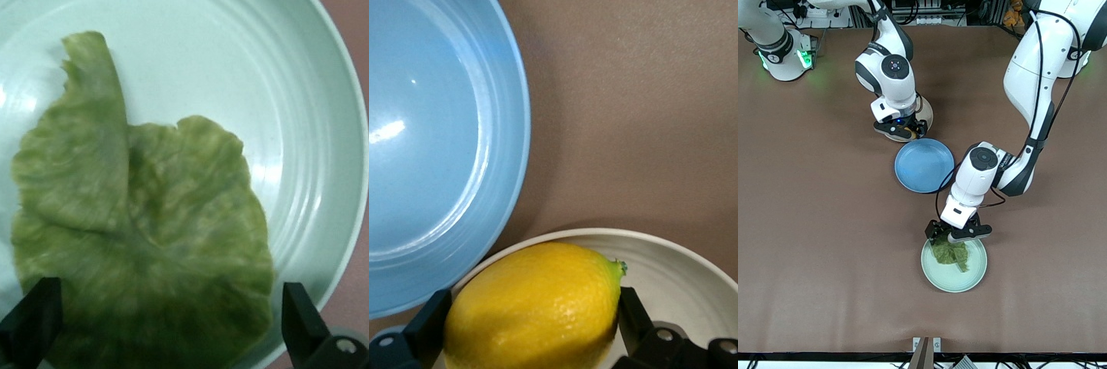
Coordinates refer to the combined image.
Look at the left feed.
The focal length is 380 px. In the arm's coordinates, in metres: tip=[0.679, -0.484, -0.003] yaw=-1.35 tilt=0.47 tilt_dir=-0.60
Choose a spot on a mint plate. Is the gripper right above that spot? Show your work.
Mint plate: pixel (310, 47)
Spot straight below the gripper: (172, 299)
Error right in the image ~ 0.069 m
Error up in the image ~ 0.123 m
Image right, in the arm's axes = (cos(yaw), sin(yaw)) = (cos(-1.35), sin(-1.35)) = (0.219, -0.976)
Image up, in the arm's axes = (-sin(yaw), cos(yaw)) = (0.976, 0.219)
Move = error right * image right + error up * image up = 0.069 * (0.219, -0.976) + 0.123 * (0.976, 0.219) = (0.135, -0.040) m
Target = tip + move = (0.679, -0.484) + (0.135, -0.040) = (0.814, -0.524) m
Distance to move = sqrt(0.135**2 + (-0.040)**2) = 0.141 m
Lined up (within 0.02 m)? 0.141 >= 0.02, so no
